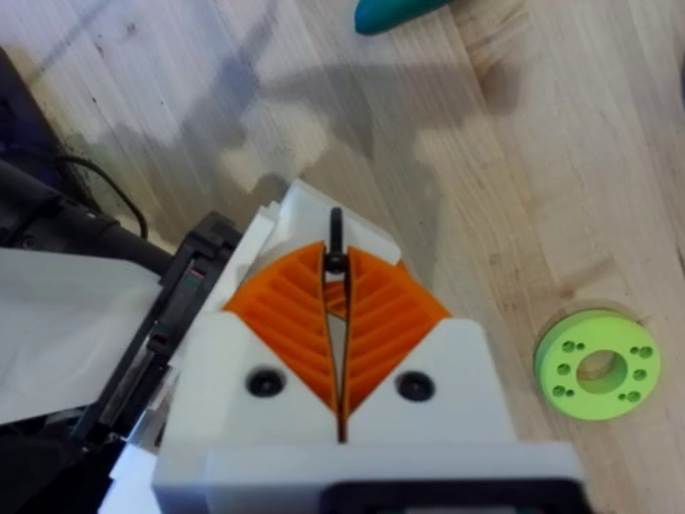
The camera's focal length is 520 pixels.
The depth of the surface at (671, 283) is 16.0 in.
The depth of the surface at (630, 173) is 15.1 in.
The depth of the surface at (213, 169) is 14.9 in.
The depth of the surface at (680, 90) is 14.4 in.
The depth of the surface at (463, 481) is 3.7 in.
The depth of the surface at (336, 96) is 14.3 in.
